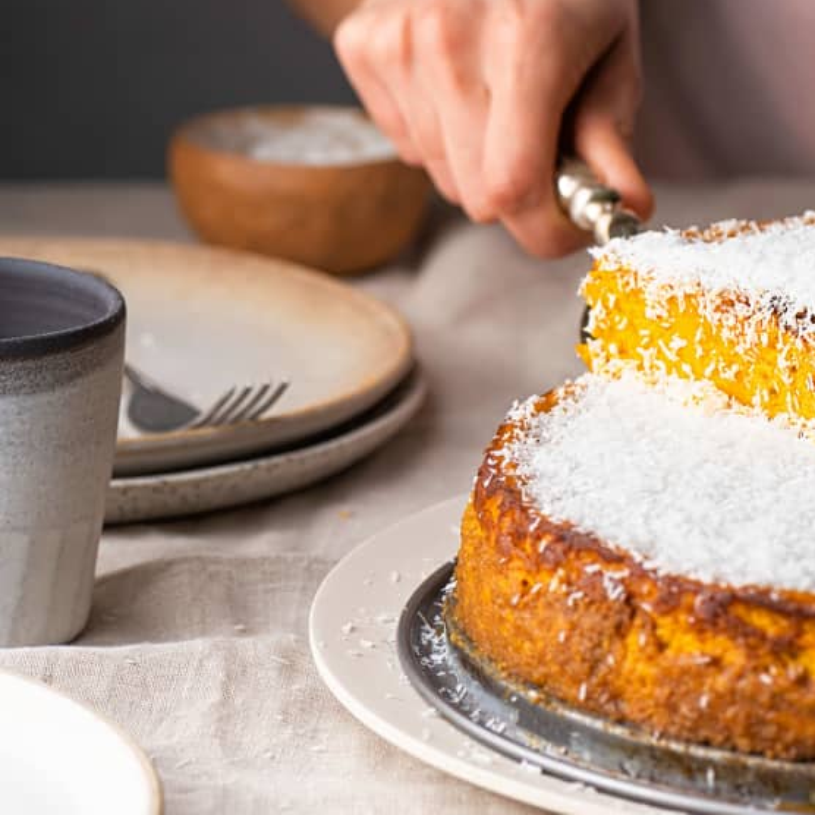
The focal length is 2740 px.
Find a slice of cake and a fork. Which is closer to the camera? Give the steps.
Slice of cake: at (770, 324), depth ~ 78.7 cm
Fork: at (186, 415), depth ~ 94.2 cm
Compare the depths: 78.7 < 94.2
Closer: slice of cake
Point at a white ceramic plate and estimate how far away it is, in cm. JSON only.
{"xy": [264, 468], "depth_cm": 89.9}
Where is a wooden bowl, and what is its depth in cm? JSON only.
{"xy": [296, 185], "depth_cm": 113.8}
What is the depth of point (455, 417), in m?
1.010
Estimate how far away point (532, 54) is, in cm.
100.4
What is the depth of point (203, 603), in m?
0.840
